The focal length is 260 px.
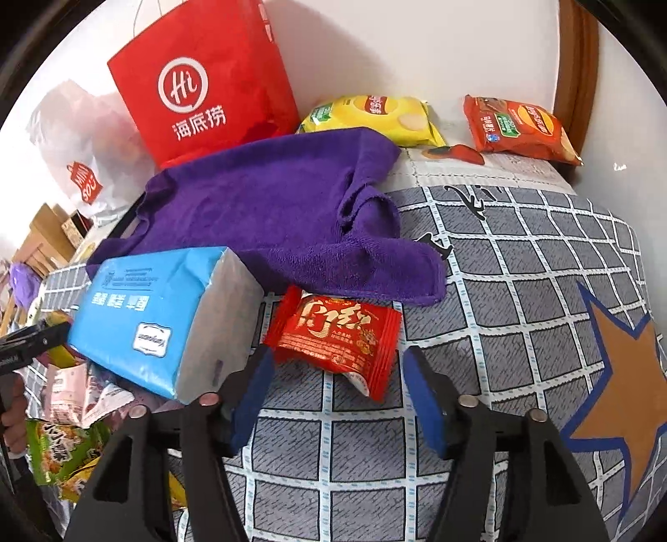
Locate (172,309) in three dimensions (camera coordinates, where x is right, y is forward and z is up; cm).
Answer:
(-8.2, 10.7, -1.3)

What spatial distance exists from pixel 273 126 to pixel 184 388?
0.995 feet

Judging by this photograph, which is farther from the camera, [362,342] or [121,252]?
[121,252]

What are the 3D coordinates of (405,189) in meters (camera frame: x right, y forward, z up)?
(0.060, 0.215, 0.085)

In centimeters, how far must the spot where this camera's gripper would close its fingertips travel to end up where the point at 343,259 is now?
5.1

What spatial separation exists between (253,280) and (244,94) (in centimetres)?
24.1

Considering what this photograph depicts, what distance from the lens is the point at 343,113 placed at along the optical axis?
278mm

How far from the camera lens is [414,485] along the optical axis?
93mm

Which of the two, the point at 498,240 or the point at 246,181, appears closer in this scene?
the point at 498,240

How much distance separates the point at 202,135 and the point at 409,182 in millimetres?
283

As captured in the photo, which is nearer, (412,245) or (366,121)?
(412,245)

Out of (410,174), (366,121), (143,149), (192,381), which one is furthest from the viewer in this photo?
(143,149)

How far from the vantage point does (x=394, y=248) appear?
14.3 centimetres

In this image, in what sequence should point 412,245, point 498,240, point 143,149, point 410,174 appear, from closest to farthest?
point 412,245 → point 498,240 → point 410,174 → point 143,149

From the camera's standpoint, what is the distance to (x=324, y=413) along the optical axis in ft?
0.408

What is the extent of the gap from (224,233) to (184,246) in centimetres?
5.0

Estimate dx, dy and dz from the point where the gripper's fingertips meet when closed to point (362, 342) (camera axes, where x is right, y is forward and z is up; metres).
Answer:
(0.011, 0.001, 0.007)

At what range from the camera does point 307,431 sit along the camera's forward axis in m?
0.119

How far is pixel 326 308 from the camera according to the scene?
0.145m

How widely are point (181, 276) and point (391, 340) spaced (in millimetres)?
120

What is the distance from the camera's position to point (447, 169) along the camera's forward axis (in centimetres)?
24.2

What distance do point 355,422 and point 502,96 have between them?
48.2 centimetres

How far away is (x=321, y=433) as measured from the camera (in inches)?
4.63

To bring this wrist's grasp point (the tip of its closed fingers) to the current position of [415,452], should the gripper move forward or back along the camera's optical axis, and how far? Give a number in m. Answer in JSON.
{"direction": "back", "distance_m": 0.026}

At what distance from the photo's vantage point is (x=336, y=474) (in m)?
0.103

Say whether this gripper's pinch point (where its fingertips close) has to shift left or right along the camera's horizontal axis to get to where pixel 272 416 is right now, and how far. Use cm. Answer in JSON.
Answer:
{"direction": "left", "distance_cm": 3.8}

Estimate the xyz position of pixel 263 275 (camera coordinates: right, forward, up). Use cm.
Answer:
(-4.8, 16.1, 0.5)
